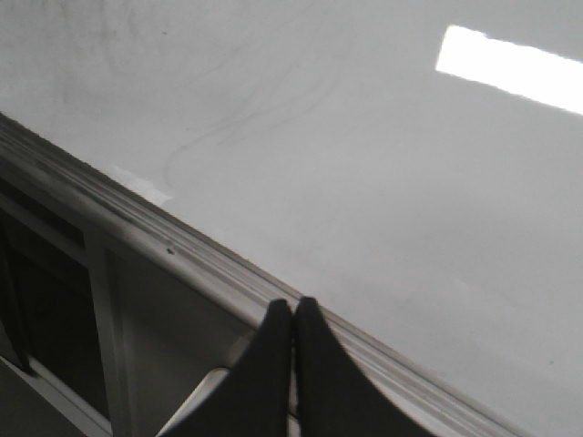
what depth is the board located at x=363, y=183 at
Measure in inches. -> 6.6 in.
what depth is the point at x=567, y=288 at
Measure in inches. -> 5.7 in.
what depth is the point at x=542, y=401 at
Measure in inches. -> 5.4 in.
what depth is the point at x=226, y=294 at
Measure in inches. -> 6.7 in.
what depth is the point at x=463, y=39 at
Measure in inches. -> 6.6 in.
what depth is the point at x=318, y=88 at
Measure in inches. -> 7.1 in.
